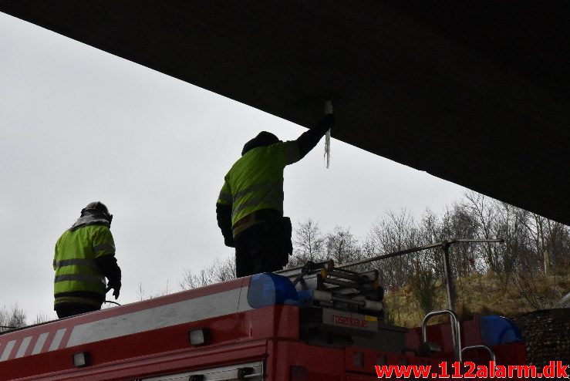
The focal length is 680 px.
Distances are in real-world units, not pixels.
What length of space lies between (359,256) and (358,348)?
38504mm

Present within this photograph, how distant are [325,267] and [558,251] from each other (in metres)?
37.7

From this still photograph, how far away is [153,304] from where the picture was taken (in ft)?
14.3

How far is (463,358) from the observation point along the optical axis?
190 inches

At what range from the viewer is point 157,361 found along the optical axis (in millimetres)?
4129

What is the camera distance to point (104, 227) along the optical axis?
683cm

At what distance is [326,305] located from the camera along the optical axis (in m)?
3.95

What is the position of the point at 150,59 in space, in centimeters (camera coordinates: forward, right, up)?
(614, -122, 119)

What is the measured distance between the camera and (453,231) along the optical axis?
43625mm

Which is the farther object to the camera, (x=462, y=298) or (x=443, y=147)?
(x=462, y=298)

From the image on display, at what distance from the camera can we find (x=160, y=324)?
4.23 m

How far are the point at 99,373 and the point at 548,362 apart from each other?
11.7m

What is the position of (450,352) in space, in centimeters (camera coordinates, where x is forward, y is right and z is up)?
(475, 117, -114)

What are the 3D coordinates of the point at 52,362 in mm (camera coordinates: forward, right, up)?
(4848, -1672, -1238)

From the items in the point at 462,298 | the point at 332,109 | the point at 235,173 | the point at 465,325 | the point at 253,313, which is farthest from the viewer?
the point at 462,298

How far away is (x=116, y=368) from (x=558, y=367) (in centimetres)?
312

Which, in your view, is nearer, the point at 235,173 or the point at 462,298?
the point at 235,173

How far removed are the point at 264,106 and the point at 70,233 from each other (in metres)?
2.37

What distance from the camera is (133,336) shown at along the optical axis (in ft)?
14.3

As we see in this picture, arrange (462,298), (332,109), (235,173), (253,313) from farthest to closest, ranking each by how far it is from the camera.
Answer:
1. (462,298)
2. (332,109)
3. (235,173)
4. (253,313)

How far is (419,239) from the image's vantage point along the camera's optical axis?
1686 inches

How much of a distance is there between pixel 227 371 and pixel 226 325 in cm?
27

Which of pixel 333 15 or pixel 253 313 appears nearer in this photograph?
pixel 253 313
